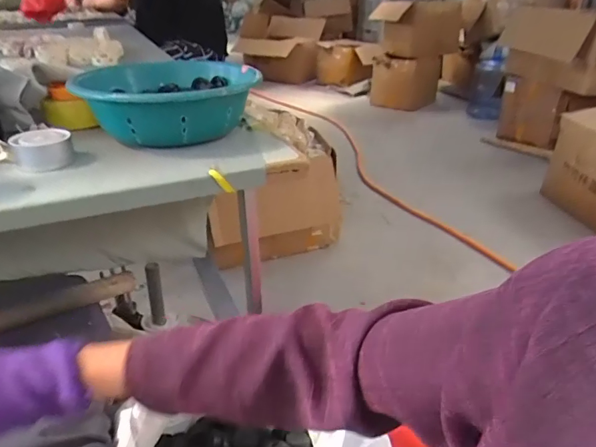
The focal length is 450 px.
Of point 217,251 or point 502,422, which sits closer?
point 502,422

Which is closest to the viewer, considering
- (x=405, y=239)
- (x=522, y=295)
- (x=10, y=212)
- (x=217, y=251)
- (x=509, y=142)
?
(x=522, y=295)

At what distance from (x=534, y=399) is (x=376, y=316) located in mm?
135

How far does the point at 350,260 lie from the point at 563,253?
4.685 feet

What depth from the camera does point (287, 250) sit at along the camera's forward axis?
1581 millimetres

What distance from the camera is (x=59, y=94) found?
0.684 metres

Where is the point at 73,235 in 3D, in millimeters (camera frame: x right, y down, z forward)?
(-311, 17, 619)

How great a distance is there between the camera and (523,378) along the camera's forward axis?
0.220 metres

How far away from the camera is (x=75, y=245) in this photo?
0.633 metres

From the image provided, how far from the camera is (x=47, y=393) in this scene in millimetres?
312

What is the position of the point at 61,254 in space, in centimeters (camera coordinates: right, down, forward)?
(-33.5, 4.4, 63.4)

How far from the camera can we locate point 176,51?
1.899m

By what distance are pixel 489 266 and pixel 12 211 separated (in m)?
1.572

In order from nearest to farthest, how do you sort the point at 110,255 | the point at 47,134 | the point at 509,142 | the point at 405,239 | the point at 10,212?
the point at 10,212
the point at 47,134
the point at 110,255
the point at 405,239
the point at 509,142

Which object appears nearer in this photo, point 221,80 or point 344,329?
point 344,329

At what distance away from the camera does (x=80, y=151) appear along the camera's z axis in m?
0.612

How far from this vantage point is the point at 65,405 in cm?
31.7

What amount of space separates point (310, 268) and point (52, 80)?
3.621 ft

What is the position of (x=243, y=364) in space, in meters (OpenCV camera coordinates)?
(-0.043, 0.111, 0.352)

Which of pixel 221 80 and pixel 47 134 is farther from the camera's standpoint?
pixel 221 80

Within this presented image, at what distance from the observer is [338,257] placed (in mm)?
1668

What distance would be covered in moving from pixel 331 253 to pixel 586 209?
3.460 feet

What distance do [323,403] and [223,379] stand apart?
7.9 centimetres
